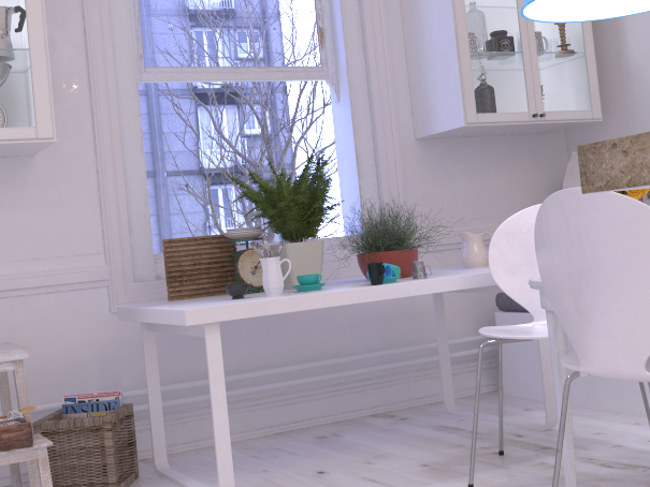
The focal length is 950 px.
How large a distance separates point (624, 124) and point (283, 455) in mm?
2354

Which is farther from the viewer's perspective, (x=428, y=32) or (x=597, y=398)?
(x=428, y=32)

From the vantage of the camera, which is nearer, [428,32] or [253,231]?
[253,231]

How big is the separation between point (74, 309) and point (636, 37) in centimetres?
287

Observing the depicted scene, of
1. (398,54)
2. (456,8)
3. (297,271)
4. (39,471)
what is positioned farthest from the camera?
(398,54)

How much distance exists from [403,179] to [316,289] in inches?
51.9

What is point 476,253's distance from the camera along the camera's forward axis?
3.89 meters

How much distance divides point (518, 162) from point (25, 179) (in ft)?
8.05

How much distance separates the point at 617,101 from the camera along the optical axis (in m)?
4.68

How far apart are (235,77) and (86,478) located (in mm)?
1908

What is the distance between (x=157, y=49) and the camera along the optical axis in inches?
162

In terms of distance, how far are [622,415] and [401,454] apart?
94 cm

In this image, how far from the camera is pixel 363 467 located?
3.31m

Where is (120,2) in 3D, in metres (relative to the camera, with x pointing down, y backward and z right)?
(-1.01, -3.92, -0.85)

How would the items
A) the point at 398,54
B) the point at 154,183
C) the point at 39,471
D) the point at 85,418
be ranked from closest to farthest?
1. the point at 39,471
2. the point at 85,418
3. the point at 398,54
4. the point at 154,183

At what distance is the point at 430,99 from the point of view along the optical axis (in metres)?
4.41

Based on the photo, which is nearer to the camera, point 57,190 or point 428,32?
point 57,190

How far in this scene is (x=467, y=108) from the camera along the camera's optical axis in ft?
13.8

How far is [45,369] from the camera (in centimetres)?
368

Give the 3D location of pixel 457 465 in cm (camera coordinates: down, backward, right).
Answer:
(74, -323, 44)

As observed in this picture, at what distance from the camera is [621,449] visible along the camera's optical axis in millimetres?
3228

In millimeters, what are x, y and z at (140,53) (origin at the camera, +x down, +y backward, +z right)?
(-824, -4064, -799)

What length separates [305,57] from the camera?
4460mm
